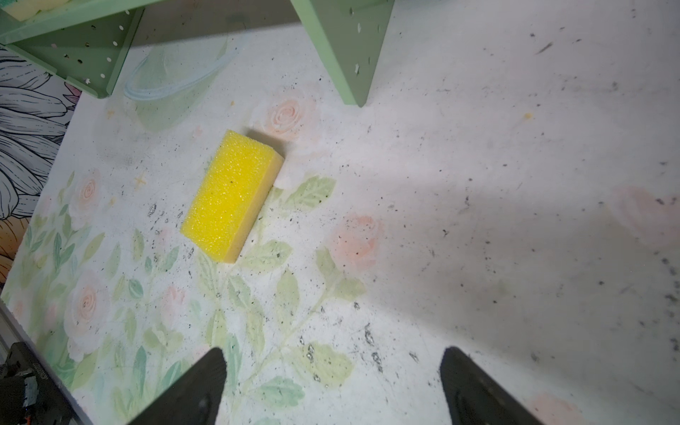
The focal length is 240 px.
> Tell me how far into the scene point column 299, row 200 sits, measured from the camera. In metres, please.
0.229 m
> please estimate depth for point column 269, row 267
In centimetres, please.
22.8 cm
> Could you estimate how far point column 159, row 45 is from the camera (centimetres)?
39.5 cm
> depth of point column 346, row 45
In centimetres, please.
17.2 cm
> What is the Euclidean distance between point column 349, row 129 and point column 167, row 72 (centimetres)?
33.9 cm
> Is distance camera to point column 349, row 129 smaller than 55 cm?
Yep
